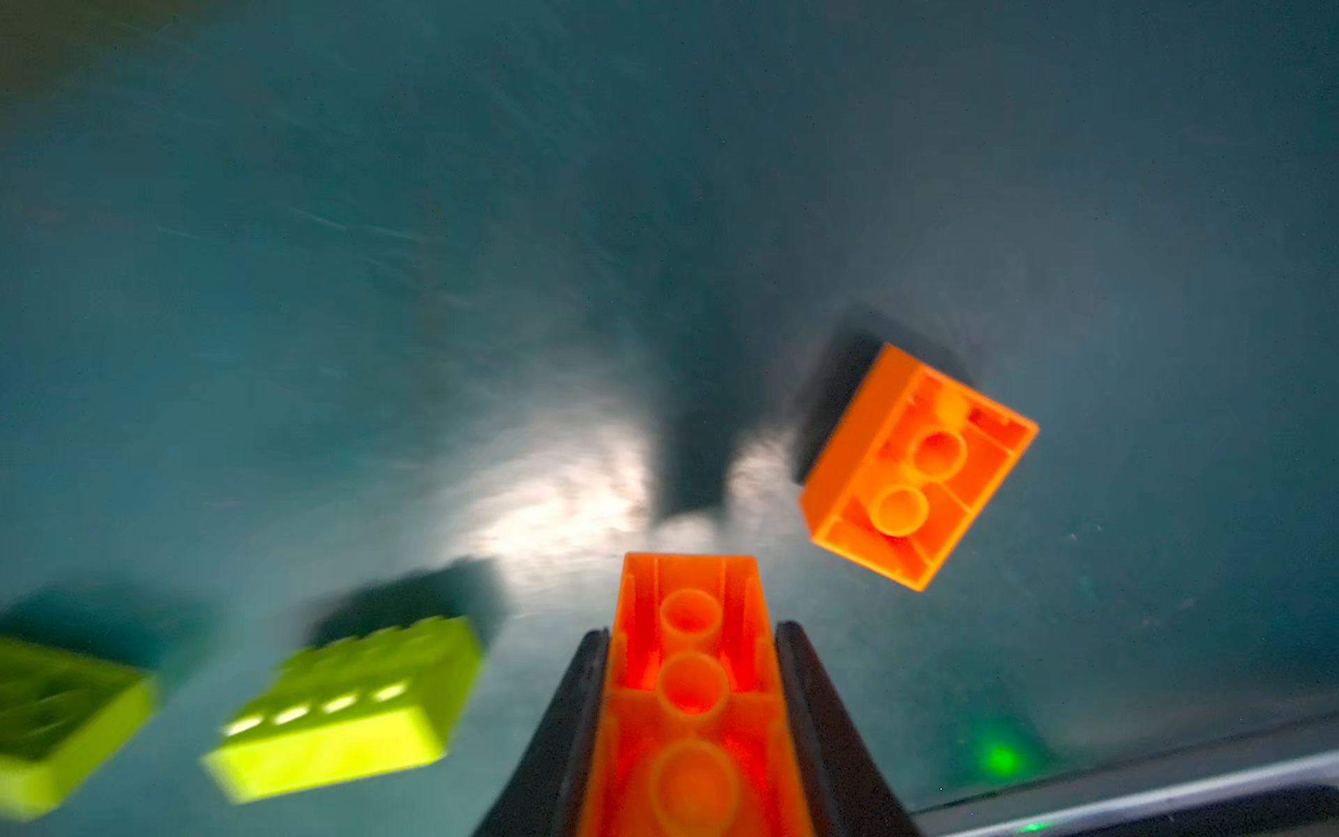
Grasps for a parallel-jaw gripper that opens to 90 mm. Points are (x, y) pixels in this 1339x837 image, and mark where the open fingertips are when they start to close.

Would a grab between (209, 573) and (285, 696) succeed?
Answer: No

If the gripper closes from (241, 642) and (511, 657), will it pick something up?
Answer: Yes

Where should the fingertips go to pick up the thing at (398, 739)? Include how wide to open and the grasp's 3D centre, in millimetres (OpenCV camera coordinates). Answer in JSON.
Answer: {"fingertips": [[258, 682], [506, 664]], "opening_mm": 86, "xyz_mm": [-97, 89, 156]}

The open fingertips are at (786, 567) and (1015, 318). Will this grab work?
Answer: Yes

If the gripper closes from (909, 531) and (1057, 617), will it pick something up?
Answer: No

